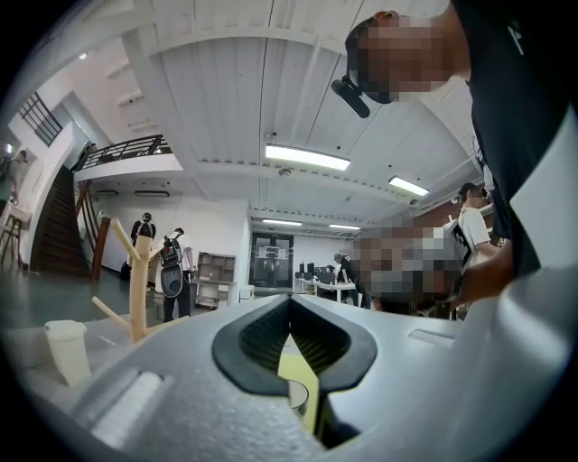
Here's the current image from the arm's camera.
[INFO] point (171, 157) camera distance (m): 2.17
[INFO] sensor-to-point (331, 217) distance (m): 4.83
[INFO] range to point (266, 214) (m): 4.48
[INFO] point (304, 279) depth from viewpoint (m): 4.34
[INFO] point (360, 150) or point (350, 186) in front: point (360, 150)
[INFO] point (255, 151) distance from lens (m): 2.18
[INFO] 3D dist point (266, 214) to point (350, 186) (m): 2.73
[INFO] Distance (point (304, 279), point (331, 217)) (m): 2.37
